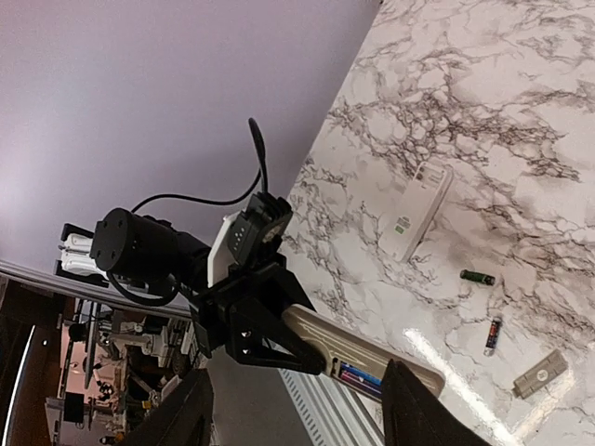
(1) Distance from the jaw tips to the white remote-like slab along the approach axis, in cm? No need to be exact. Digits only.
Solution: 31
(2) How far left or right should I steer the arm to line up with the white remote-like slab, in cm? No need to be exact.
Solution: right 17
